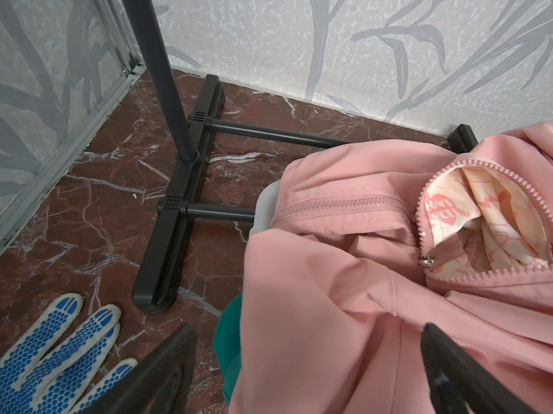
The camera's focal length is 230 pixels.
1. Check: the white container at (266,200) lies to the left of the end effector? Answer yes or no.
Yes
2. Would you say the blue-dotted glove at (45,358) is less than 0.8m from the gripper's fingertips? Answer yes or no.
Yes
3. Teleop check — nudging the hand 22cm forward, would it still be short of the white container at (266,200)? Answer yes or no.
No
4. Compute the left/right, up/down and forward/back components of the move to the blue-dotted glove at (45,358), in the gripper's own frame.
Left by 0.259m; down by 0.139m; forward by 0.077m
